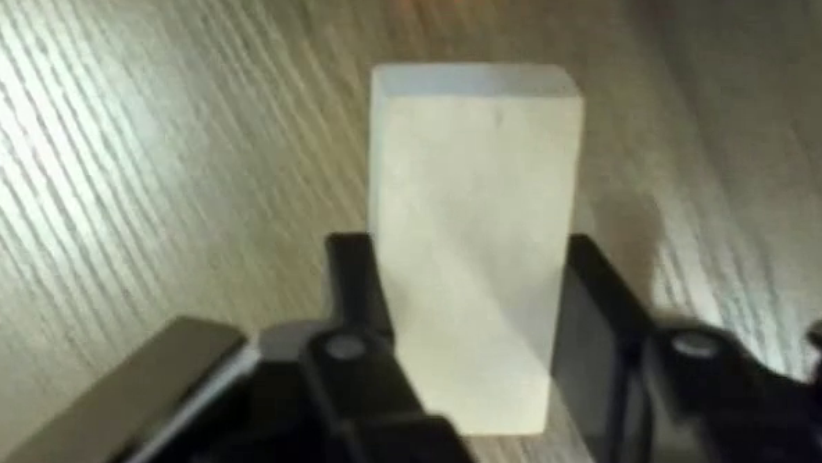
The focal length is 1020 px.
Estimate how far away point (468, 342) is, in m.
0.16
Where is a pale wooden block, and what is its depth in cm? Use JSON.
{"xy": [474, 121], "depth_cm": 15.0}
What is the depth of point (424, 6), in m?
0.20
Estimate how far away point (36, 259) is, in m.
0.22
